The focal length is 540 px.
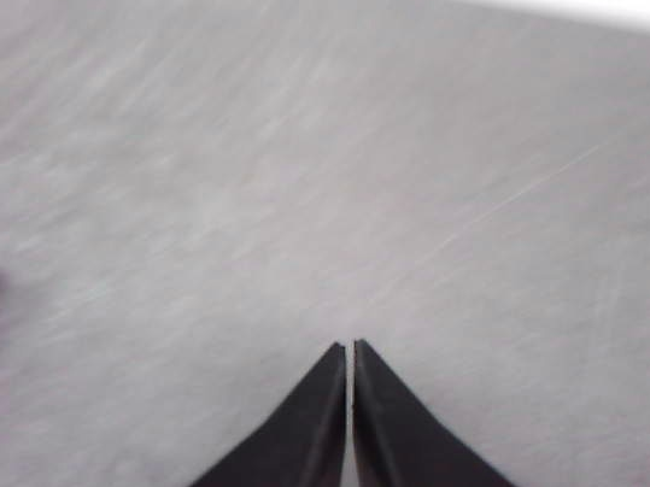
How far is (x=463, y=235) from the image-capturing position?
37.7cm

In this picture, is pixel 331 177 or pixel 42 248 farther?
pixel 331 177

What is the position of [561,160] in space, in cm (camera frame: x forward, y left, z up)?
(42.8, -18.9, 6.6)

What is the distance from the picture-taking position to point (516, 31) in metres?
0.546

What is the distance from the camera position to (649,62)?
51.9 centimetres

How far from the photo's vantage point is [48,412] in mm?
294

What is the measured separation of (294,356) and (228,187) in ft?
0.478

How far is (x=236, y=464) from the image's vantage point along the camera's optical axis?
7.7 cm

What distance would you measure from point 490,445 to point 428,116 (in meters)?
0.277

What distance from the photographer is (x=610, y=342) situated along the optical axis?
12.84 inches

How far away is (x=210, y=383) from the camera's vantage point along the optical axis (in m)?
0.306

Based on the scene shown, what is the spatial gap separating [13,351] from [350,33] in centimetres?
40.3

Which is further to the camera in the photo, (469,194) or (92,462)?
(469,194)

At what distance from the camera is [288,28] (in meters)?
0.542

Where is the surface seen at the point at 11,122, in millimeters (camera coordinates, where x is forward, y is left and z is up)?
(442, 247, 96)

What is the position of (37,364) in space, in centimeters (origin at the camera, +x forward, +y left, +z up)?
(31.1, 15.8, -6.7)

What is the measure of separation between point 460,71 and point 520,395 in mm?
318

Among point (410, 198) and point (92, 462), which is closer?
point (92, 462)

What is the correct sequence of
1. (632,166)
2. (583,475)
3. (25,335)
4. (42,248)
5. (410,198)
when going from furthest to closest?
1. (632,166)
2. (410,198)
3. (42,248)
4. (25,335)
5. (583,475)

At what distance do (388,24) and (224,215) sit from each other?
0.971ft

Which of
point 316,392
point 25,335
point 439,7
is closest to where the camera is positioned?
point 316,392

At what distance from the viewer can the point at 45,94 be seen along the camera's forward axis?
0.465 m

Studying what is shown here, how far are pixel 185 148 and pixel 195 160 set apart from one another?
0.057 feet
